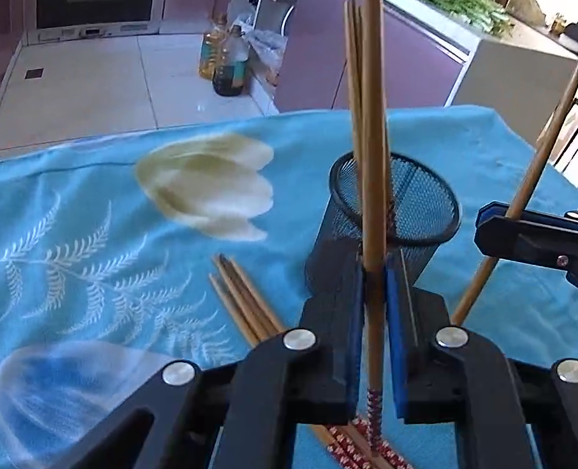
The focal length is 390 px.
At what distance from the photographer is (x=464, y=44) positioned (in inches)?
27.56

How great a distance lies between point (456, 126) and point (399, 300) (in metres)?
0.486

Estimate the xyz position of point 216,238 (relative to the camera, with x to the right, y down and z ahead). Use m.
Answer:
(-0.057, 0.005, 0.304)

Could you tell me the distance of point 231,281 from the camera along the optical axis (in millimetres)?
279

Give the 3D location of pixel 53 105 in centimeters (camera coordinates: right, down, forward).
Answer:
(-110.0, -50.7, 148.4)

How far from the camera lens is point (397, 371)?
3.06 inches

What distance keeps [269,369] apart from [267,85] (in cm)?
172.3

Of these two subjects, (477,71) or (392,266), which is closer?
(392,266)

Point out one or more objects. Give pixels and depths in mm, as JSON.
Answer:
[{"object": "table", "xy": [48, 261], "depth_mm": 244}]

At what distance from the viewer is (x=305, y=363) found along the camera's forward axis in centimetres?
8.1

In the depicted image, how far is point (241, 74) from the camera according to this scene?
5.751 feet

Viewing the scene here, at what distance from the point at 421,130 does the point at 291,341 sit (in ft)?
1.454

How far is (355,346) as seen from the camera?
3.29 inches

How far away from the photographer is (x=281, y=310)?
0.897 feet

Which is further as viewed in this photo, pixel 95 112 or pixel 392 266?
pixel 95 112

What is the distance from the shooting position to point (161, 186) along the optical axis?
31.6 cm

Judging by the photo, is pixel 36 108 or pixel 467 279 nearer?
pixel 467 279

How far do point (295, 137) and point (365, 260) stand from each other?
0.993ft
